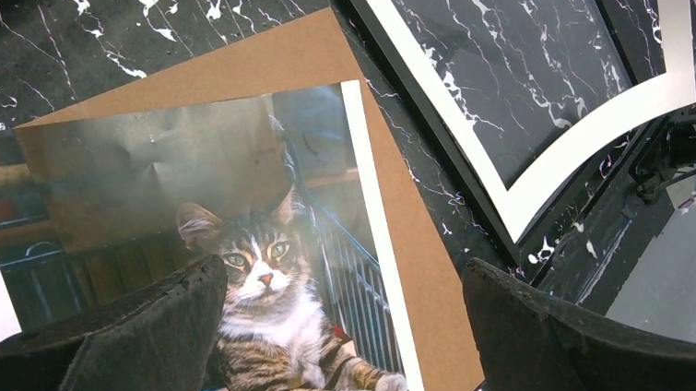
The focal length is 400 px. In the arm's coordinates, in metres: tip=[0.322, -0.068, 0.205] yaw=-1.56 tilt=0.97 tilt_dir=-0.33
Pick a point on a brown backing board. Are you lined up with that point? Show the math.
Brown backing board: pixel (298, 56)
Going straight down, the gripper lands at: (242, 240)
Offset right in the image ≈ 0.045 m
Offset up in the image ≈ 0.155 m
Image right, in the arm's axes = (cos(yaw), sin(yaw)) = (cos(-1.56), sin(-1.56)) = (0.011, -1.000)
Image up, in the arm's axes = (-sin(yaw), cos(yaw)) = (1.000, 0.011)
Move = offset right * image right + offset up * image up = 0.045 * (0.011, -1.000) + 0.155 * (1.000, 0.011) = (0.155, -0.043) m
Target = tip + move = (0.322, -0.068) + (0.155, -0.043) = (0.477, -0.111) m
Distance to move = sqrt(0.155^2 + (-0.043)^2) = 0.161 m
Lined up (within 0.02 m)? 0.161 >= 0.02, so no
